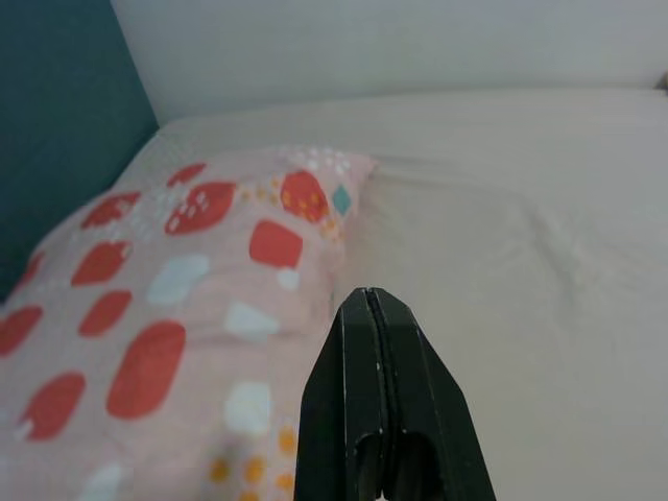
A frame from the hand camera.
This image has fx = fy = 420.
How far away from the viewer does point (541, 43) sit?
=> I'd estimate 82.9 cm.
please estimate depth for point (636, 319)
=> It's about 42.5 cm away.
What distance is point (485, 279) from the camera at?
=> 47.7 cm.
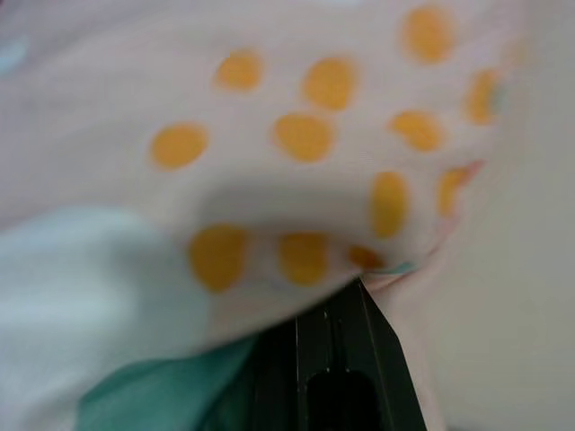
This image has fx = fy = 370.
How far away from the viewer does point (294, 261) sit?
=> I'd estimate 6.9 cm.
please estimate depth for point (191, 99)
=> It's about 7.3 cm away.
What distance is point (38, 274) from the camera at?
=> 7.0 cm.
